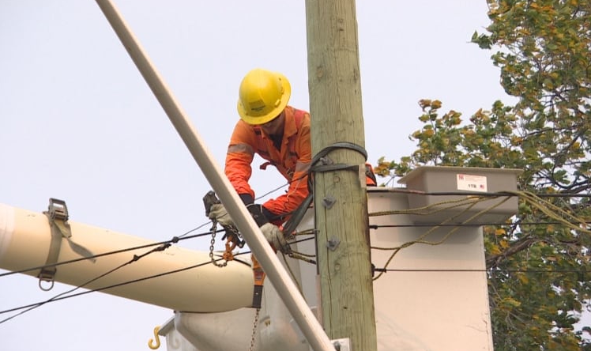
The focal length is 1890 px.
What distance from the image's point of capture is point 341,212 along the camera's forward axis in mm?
11350

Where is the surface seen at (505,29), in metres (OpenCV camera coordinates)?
(2.73, -1.90, 24.62)

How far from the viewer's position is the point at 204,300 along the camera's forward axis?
1415 cm

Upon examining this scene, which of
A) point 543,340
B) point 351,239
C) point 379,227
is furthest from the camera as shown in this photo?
point 543,340

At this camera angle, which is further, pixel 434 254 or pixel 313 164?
pixel 434 254

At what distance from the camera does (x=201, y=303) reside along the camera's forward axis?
14.2m

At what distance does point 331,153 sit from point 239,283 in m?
2.95

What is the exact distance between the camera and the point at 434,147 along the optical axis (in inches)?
959

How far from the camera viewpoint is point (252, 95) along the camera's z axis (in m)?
14.4

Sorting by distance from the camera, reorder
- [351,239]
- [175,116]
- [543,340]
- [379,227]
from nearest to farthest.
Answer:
[175,116], [351,239], [379,227], [543,340]

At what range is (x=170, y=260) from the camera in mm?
13742

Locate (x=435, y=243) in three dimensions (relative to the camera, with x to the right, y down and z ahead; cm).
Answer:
(102, 49, 1377)

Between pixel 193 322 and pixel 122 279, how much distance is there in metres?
1.63

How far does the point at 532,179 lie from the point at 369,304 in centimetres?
1294

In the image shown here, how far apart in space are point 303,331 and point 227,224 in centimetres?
324

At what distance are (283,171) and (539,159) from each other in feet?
29.6

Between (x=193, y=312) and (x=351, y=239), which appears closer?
(x=351, y=239)

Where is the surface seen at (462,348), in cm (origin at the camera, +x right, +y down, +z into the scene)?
(121, 125, 1364)

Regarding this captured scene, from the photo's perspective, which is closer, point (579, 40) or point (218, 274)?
point (218, 274)

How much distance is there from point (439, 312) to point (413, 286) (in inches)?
10.6

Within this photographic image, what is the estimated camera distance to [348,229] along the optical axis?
11.3 meters

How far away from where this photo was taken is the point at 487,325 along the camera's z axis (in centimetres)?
1386

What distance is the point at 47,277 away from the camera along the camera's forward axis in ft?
42.7
